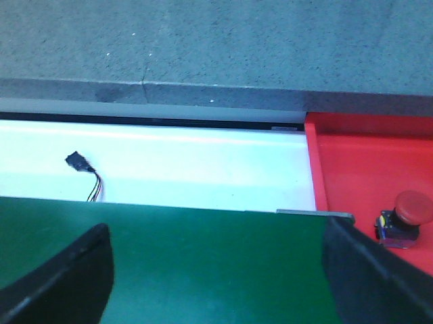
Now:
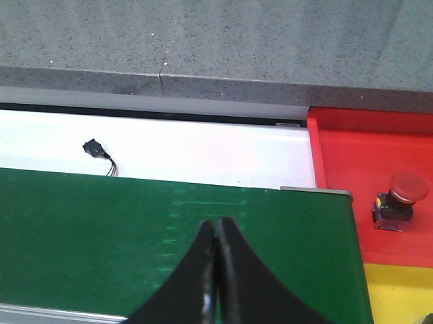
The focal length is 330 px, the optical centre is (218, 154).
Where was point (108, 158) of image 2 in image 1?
[93, 172]
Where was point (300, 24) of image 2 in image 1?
[295, 17]
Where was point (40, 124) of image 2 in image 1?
[17, 136]
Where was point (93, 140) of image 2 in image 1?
[75, 152]
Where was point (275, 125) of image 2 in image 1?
[270, 129]
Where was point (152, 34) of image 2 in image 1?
[133, 33]
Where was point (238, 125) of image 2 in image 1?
[231, 130]
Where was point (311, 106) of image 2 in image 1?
[308, 112]
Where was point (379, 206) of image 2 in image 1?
[383, 225]
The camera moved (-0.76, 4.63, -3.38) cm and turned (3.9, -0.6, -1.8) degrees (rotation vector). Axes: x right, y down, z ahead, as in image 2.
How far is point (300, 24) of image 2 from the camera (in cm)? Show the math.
Match in image 1: (295, 17)
Lens distortion: small
With the camera's turn undone = (295, 17) rotated by (-3.9, 0.6, 1.8) degrees = (301, 45)
Disparity in y = 45 − 24 = 21 px
Pixels from centre = 45 − 154 = -109 px
Depth = (focal length × move down − pixels from centre × move ahead) ÷ disparity = (330 × 4.63 − (-109) × (-3.38)) ÷ 21 = (1527.9 − 368.42) ÷ 21 = 1159.48 ÷ 21 = 55.2 cm
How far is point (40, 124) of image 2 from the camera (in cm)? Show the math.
Match in image 1: (17, 136)
Lens distortion: small
With the camera's turn undone = (17, 136) rotated by (-3.9, 0.6, 1.8) degrees = (22, 152)
Disparity in y = 152 − 124 = 28 px
Pixels from centre = 152 − 154 = -2 px
Depth = (focal length × move down − pixels from centre × move ahead) ÷ disparity = (330 × 4.63 − (-2) × (-3.38)) ÷ 28 = (1527.9 − 6.76) ÷ 28 = 1521.14 ÷ 28 = 54.3 cm
